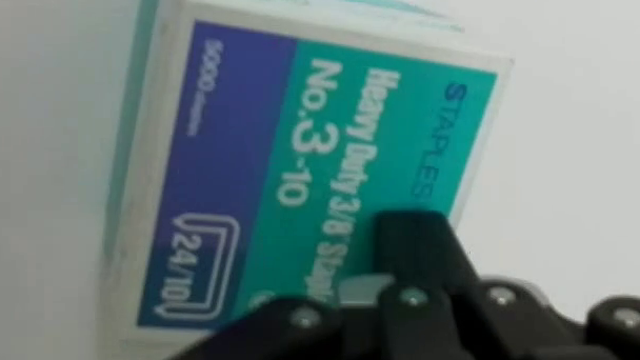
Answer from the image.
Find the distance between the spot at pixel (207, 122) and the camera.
0.150 m
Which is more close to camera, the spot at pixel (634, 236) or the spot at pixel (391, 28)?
the spot at pixel (391, 28)
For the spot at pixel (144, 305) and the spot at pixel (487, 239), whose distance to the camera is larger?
the spot at pixel (487, 239)
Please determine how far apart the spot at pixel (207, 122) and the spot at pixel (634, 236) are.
0.177 m
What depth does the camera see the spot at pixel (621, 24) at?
0.233 m
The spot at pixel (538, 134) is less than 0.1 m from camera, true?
no
